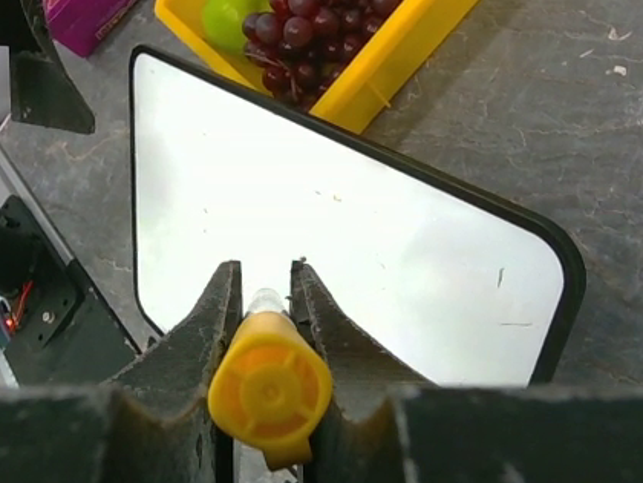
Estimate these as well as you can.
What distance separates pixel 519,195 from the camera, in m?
about 0.364 m

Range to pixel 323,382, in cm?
about 7.6 cm

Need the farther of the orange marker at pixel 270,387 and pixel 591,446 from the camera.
the orange marker at pixel 270,387

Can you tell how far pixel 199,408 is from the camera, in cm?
about 6.7 cm

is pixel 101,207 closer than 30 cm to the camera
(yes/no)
no

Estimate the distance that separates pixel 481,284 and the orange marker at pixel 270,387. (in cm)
about 16.1 cm

